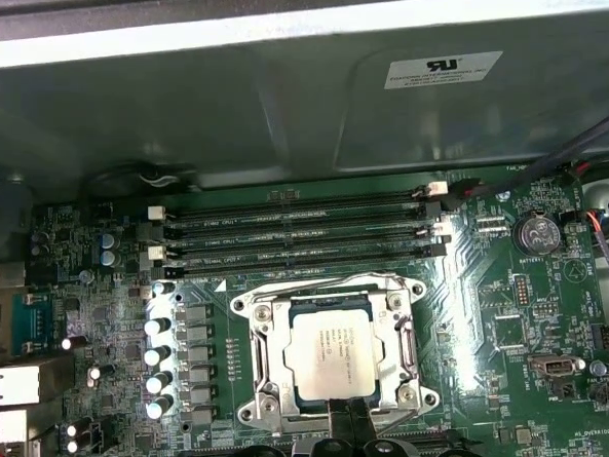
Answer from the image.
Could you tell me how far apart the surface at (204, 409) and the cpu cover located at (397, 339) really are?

I get 103 mm.

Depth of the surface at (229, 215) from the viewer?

Roughly 219 mm from the viewpoint.

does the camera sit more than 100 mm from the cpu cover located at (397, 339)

Yes

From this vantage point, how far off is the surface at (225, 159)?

It's 187 mm away.

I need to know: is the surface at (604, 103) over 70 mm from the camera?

Yes

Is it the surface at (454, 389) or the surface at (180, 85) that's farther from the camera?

the surface at (454, 389)

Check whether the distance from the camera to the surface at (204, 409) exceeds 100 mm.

Yes

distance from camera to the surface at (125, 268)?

Roughly 218 mm from the viewpoint.

